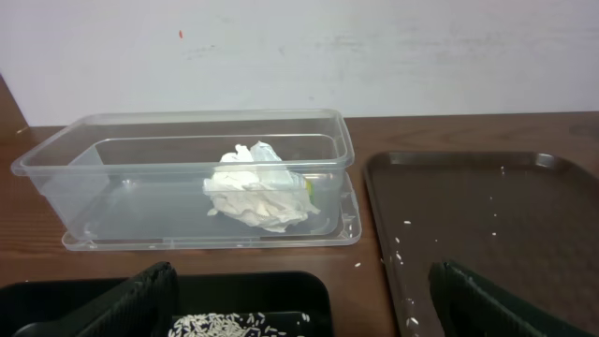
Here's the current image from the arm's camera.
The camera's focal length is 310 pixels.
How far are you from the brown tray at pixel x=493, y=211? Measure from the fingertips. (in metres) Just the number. 0.351
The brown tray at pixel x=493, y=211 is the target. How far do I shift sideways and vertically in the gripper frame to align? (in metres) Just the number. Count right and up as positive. [0.229, -0.131]
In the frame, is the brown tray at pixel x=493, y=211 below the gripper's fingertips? no
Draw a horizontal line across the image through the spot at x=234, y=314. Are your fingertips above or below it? above
